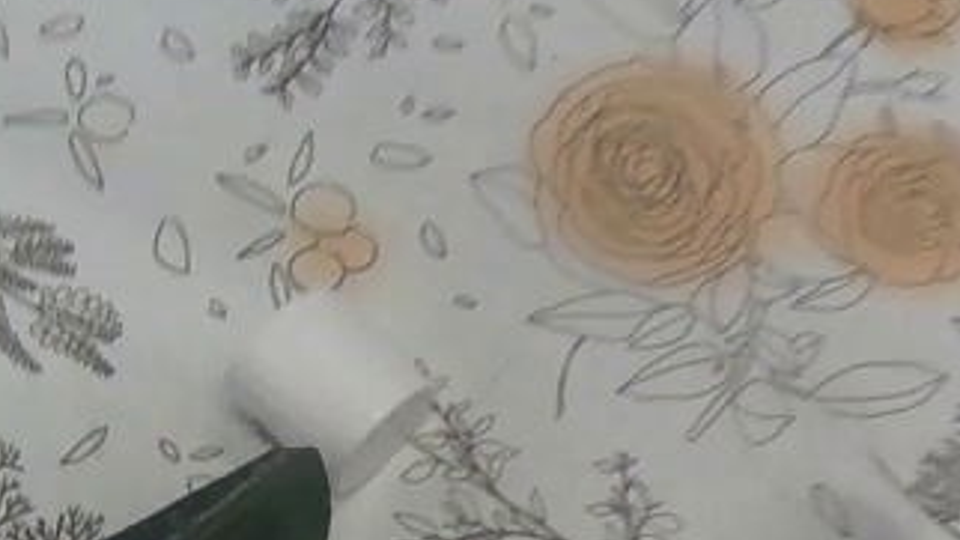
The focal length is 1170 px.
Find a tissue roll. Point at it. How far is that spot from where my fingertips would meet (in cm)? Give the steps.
Where the fingertips would meet: pixel (642, 487), depth ≈ 14.9 cm
Tissue roll: pixel (314, 377), depth ≈ 16.2 cm
Forward = object depth - fingertip depth = 16.2 - 14.9 = 1.3 cm
Right of the fingertips ≈ -4.5 cm
Down from the fingertips ≈ -1.4 cm
Total distance = sqrt(forward^2 + right^2 + down^2) = sqrt(1.3^2 + (-4.5)^2 + (-1.4)^2) = 4.9 cm
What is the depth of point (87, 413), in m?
0.17
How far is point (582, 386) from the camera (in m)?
0.17
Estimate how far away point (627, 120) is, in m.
0.19
